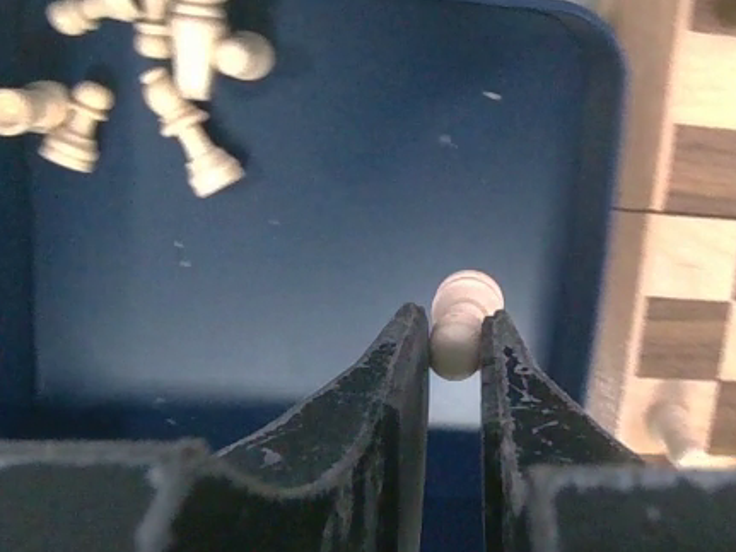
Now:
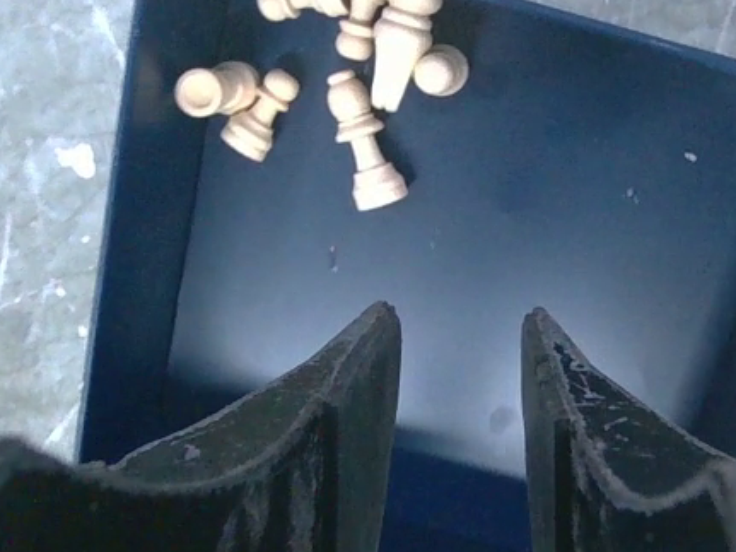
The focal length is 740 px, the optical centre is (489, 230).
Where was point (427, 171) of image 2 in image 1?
[257, 150]
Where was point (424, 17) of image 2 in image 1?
[216, 6]
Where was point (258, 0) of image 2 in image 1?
[50, 17]
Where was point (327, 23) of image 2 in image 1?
[124, 28]
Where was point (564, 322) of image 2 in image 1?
[413, 270]
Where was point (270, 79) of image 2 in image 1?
[80, 91]
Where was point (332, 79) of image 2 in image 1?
[143, 79]
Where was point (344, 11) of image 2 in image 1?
[137, 14]
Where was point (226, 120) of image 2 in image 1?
[42, 138]
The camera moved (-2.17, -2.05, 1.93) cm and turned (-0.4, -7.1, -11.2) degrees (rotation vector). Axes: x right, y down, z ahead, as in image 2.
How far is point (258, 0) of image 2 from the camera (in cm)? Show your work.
Match in image 1: (50, 17)
Lens distortion: small
Without the rotation = (50, 17) rotated by (0.4, 7.1, 11.2) degrees = (211, -44)
Shift in x = 211 - 258 = -47 px
Pixels from centre = 211 - 489 = -278 px
Depth = (focal length × move right - pixels from centre × move ahead) / shift = (740 × (-2.17) - (-278) × 1.93) / (-47) = (-1605.8 - (-536.54)) / (-47) = -1069.26 / (-47) = 22.8 cm
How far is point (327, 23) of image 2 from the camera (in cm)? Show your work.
Match in image 1: (124, 28)
Lens distortion: small
Without the rotation = (124, 28) rotated by (0.4, 7.1, 11.2) degrees = (274, -23)
Shift in x = 274 - 327 = -53 px
Pixels from centre = 274 - 489 = -215 px
Depth = (focal length × move right - pixels from centre × move ahead) / shift = (740 × (-2.17) - (-215) × 1.93) / (-53) = (-1605.8 - (-414.95)) / (-53) = -1190.85 / (-53) = 22.5 cm
